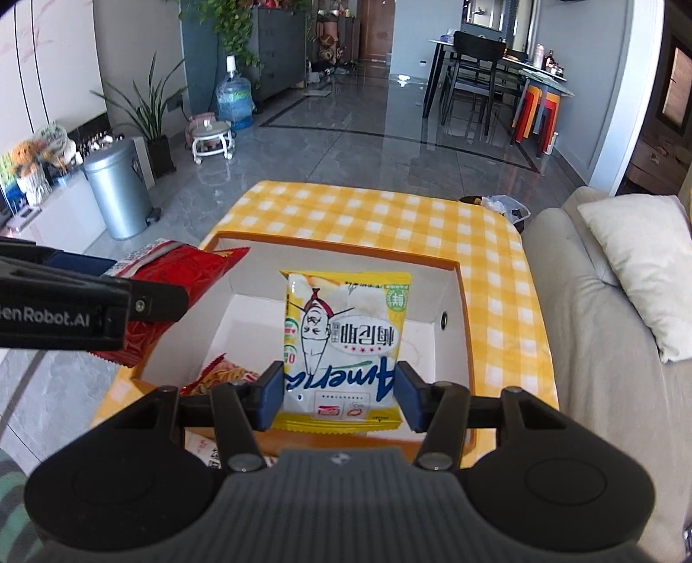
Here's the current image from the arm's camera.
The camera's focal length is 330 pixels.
> What depth does the camera see the yellow chip bag at?
By my estimate, the yellow chip bag is 13.6 cm from the camera.
> Planning a pinch grasp on the yellow chip bag: how wide is it?
Edge to edge, the yellow chip bag spans 4.8 cm.
> What would a ruler say the yellow chip bag is, lengthwise?
The physical length of the yellow chip bag comes to roughly 7.1 cm.
